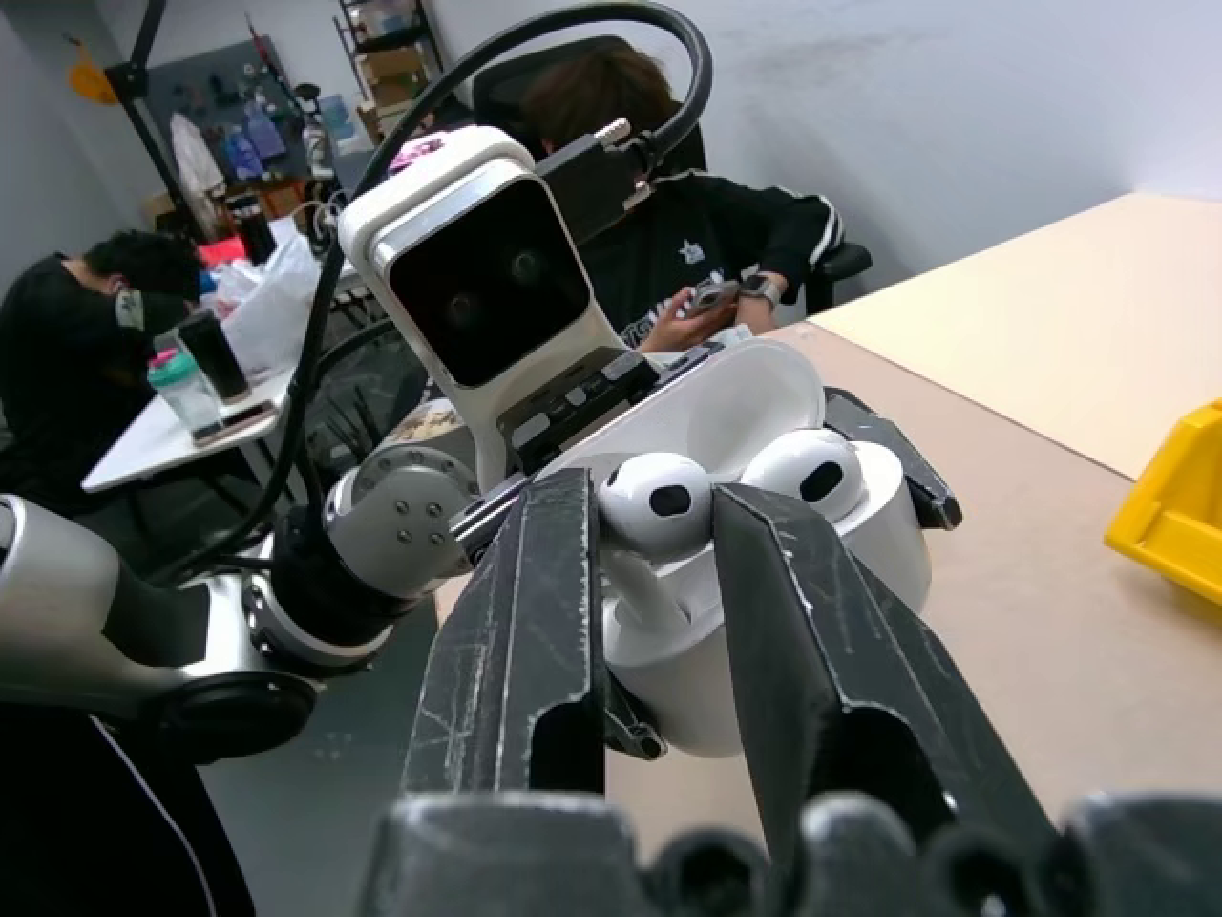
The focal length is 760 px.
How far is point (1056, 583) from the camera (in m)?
0.35
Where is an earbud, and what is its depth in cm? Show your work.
Position in the image: (812, 467)
Endpoints: (765, 447), (864, 490)
Apparent size = sqrt((864 - 765)**2 + (490 - 447)**2) = 108 px
Real size ~ 1.8 cm
Distance = focal length * real size / apparent size = 760 * 1.8 / 108 = 12.7 cm
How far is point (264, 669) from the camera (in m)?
0.30
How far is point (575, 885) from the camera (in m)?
0.04
